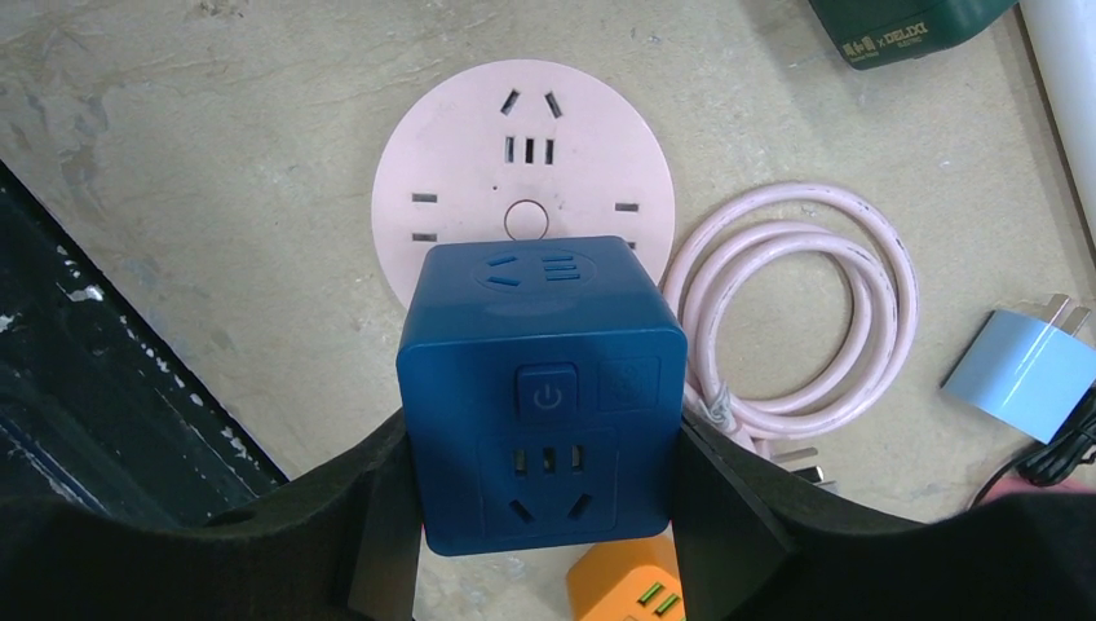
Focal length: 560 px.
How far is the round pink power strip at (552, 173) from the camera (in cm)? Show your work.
Physical size ≈ 9.5 cm
Opposite edges: (374, 191), (666, 162)
Size in pixels = √((666 - 374)² + (191 - 162)²) = 293 px
Depth = focal length · physical size / size in pixels = 560 · 9.5 / 293 = 18.2 cm
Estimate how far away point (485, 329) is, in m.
0.11
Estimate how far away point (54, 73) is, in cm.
18.5
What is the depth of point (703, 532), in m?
0.11
